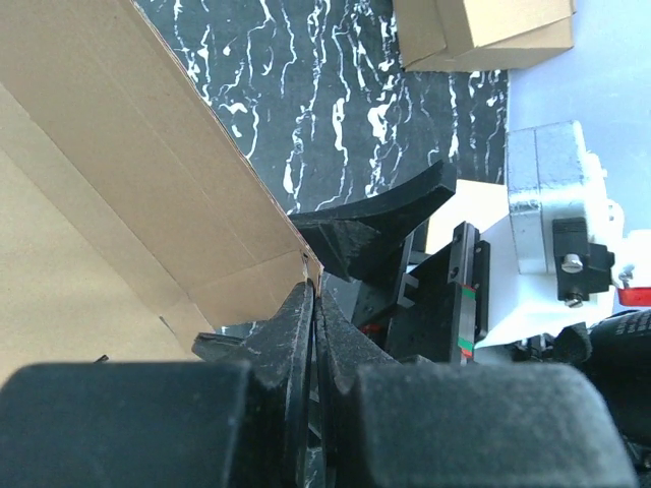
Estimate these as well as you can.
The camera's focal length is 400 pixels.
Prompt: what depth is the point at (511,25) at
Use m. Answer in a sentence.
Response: The point at (511,25) is at a depth of 0.400 m.

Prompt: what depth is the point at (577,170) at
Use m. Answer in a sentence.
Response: The point at (577,170) is at a depth of 0.121 m.

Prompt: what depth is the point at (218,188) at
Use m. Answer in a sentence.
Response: The point at (218,188) is at a depth of 0.161 m.

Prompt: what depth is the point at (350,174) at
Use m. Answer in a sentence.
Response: The point at (350,174) is at a depth of 0.416 m.

